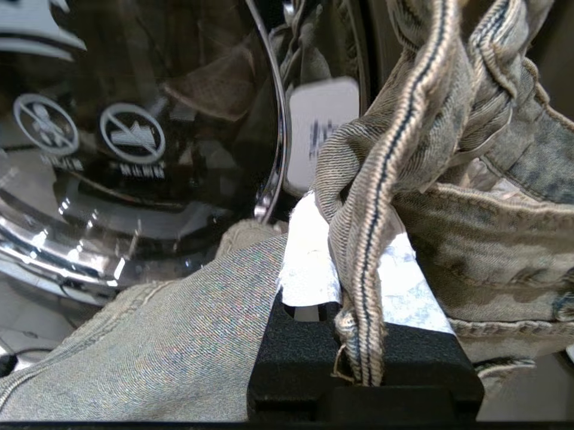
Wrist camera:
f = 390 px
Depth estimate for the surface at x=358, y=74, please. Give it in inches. 10.5 inches
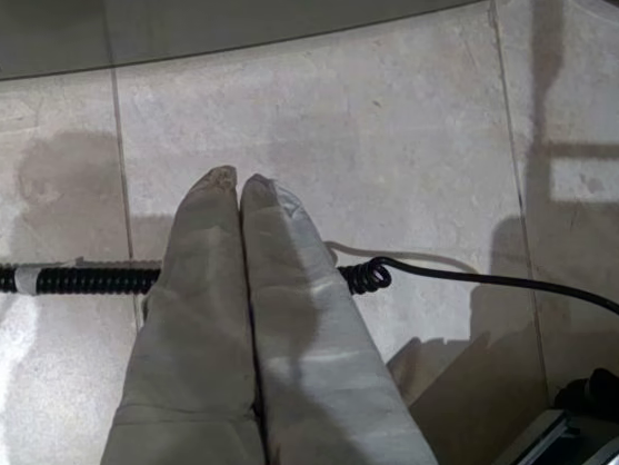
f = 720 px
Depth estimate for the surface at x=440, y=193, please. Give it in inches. 25.3 inches
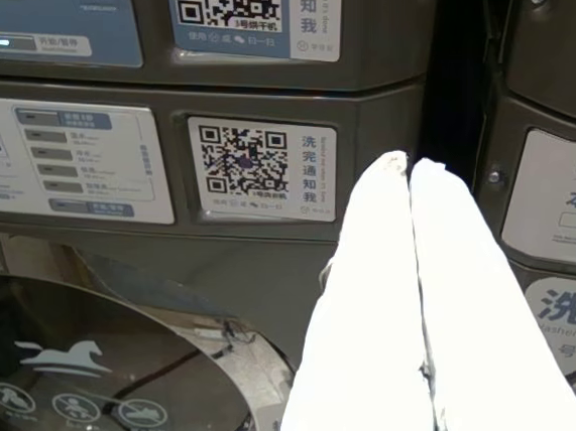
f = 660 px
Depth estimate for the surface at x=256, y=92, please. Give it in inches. 16.8 inches
